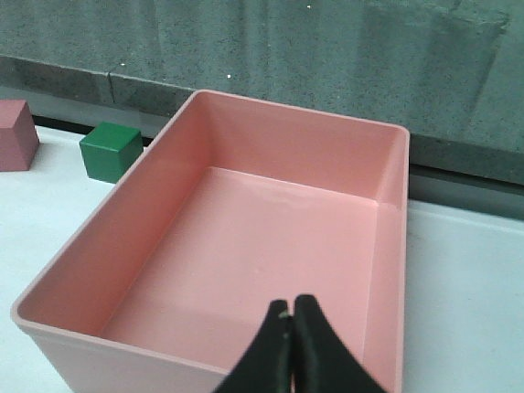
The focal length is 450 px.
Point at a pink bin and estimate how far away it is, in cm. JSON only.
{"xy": [119, 369], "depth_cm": 28.1}
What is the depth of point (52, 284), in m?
0.301
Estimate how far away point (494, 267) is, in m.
0.466
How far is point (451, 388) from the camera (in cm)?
35.9
